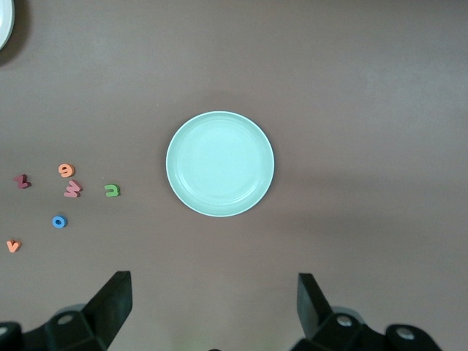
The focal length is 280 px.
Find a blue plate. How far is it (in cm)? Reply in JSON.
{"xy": [220, 160], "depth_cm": 53.9}
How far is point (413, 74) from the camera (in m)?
0.511
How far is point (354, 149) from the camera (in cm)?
54.1
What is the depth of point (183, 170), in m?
0.540
